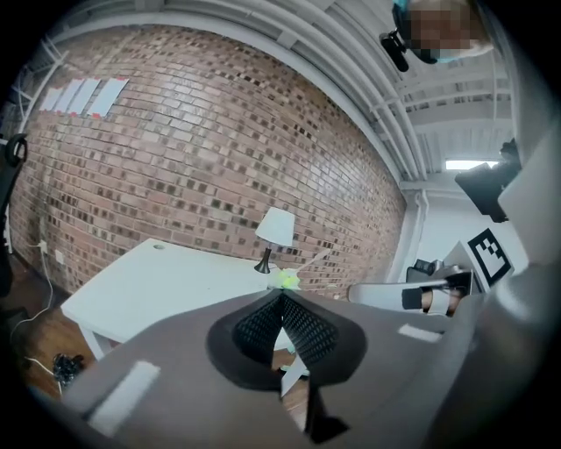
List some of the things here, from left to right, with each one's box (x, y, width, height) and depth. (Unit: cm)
table lamp: [254, 207, 41, 67], 65.0 cm
yellow-green object: [278, 270, 22, 19], 62.2 cm

